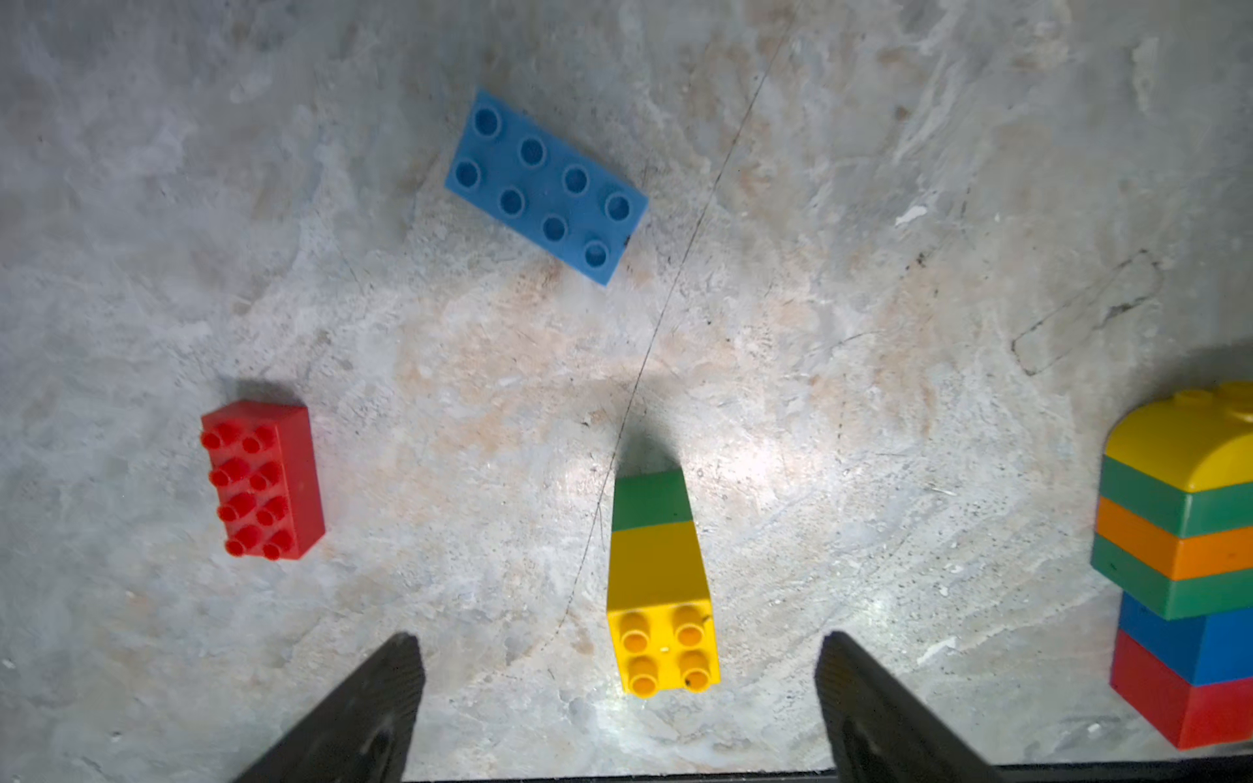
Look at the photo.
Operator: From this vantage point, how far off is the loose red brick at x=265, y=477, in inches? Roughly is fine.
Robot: 7 inches or so.
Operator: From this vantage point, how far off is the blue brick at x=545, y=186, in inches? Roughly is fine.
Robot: 6 inches or so.
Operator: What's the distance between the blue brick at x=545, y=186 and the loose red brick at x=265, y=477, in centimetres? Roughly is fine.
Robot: Around 16 centimetres, point to point.
